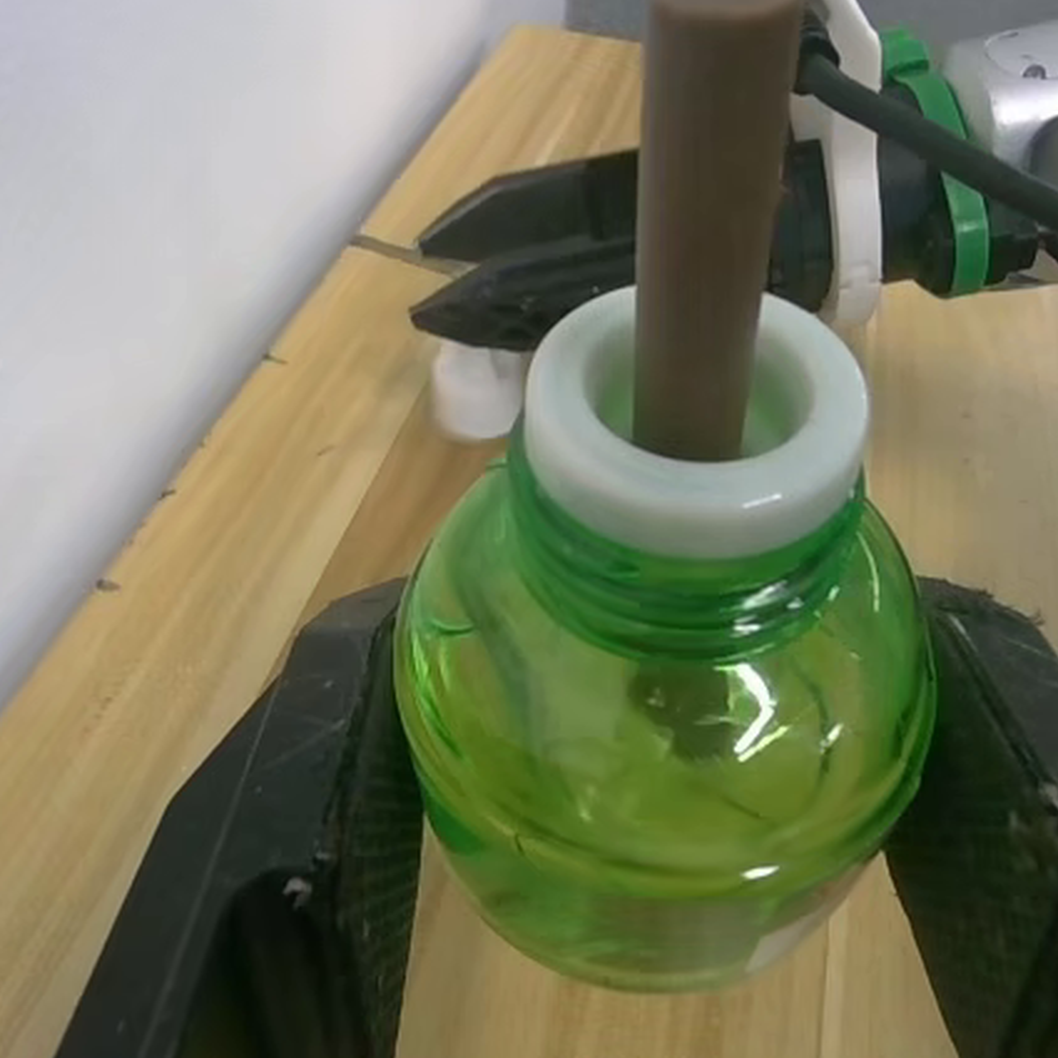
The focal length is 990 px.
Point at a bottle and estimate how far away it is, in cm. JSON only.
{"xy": [668, 688], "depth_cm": 6.6}
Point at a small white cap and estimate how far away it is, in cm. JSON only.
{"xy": [479, 382], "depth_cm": 28.0}
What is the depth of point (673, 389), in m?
0.061
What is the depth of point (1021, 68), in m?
0.221
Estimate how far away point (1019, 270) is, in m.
0.241
